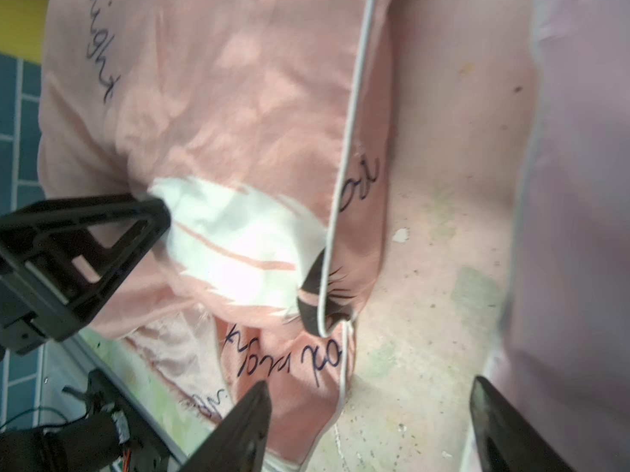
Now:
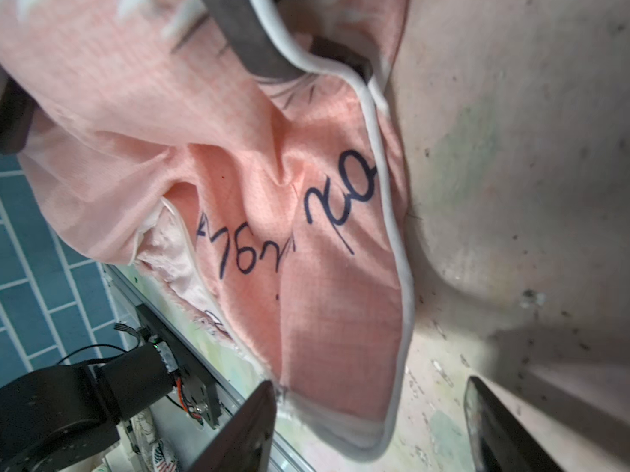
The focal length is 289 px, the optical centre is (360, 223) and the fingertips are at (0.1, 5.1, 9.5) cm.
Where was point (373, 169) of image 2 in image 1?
[340, 353]
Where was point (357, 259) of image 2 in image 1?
[320, 390]
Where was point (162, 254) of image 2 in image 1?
[158, 338]
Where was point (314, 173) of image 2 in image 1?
[312, 341]
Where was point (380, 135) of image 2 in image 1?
[347, 342]
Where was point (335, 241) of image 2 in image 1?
[312, 377]
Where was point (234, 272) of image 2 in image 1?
[244, 373]
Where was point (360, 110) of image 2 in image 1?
[341, 332]
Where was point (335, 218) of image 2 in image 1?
[316, 366]
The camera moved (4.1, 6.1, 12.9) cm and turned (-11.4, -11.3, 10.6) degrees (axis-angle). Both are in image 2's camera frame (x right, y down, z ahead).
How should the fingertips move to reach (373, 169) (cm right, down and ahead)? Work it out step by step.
In image 1: (340, 353)
Lens distortion: small, but non-square pixels can throw off triangulation
Depth by eye ≈ 9.7 cm
Right of the camera = (x - centre x) * depth / focal length = (373 - 360) * 9.7 / 289 = 0.4 cm
Down from the camera = (y - centre y) * depth / focal length = (169 - 223) * 9.7 / 289 = -1.8 cm
From the fingertips = (right, down, depth) - fingertips = (0.4, -1.8, 9.7) - (0.1, 5.1, 9.5) = (0.3, -6.9, 0.2) cm
Is that point where the fingertips would close? no
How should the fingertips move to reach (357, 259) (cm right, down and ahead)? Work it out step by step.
In image 1: (320, 390)
Lens distortion: small, but non-square pixels can throw off triangulation
Depth by eye ≈ 10.2 cm
Right of the camera = (x - centre x) * depth / focal length = (357 - 360) * 10.2 / 289 = -0.1 cm
Down from the camera = (y - centre y) * depth / focal length = (259 - 223) * 10.2 / 289 = 1.3 cm
From the fingertips = (right, down, depth) - fingertips = (-0.1, 1.3, 10.2) - (0.1, 5.1, 9.5) = (-0.2, -3.8, 0.7) cm
Is that point where the fingertips would close? no
